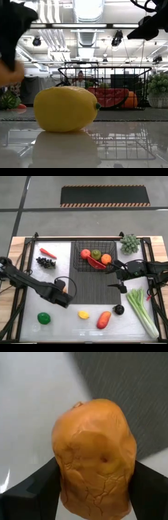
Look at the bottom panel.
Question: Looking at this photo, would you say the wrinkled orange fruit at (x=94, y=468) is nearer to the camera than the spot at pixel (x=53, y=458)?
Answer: Yes.

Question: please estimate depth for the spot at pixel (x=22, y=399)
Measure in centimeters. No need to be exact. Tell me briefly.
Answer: The spot at pixel (x=22, y=399) appears at a camera distance of 17 cm.

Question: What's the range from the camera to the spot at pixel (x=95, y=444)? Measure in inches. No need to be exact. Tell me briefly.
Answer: From the lens, the spot at pixel (x=95, y=444) is about 3 in away.

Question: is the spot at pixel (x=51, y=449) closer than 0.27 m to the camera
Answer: Yes.

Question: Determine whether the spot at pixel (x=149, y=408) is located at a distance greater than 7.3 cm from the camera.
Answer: Yes.

